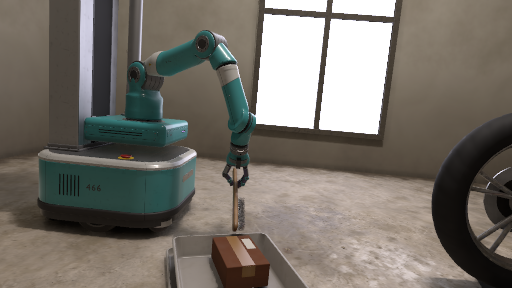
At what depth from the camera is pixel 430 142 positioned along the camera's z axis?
2.384 metres

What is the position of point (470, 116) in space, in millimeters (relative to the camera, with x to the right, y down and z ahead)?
(1573, -202, 2343)

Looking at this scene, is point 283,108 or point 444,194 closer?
point 444,194

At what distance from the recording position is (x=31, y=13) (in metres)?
2.014

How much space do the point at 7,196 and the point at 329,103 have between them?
1.969 m

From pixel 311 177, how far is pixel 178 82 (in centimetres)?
123.1

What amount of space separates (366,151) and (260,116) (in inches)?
33.32

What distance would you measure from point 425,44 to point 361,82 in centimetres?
51.8

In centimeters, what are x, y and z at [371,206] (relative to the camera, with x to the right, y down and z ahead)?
(56.9, 30.8, 157.4)

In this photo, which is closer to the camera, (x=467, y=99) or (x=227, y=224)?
(x=227, y=224)

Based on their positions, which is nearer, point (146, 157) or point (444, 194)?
point (444, 194)

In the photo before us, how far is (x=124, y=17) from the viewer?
2413 mm

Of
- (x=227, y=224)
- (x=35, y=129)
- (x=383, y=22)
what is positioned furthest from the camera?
(x=383, y=22)

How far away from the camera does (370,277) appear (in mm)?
897

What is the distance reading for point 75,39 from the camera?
1024 mm

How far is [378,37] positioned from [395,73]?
0.289m

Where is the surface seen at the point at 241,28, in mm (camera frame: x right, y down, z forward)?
(-107, -856, 2369)

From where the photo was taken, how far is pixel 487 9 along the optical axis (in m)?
2.247

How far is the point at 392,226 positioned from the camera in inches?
51.94

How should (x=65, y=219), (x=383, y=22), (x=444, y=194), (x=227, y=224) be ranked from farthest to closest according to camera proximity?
1. (x=383, y=22)
2. (x=227, y=224)
3. (x=65, y=219)
4. (x=444, y=194)

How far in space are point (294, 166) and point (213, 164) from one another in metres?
0.622

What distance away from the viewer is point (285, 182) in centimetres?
191.0

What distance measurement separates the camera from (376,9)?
2286 millimetres
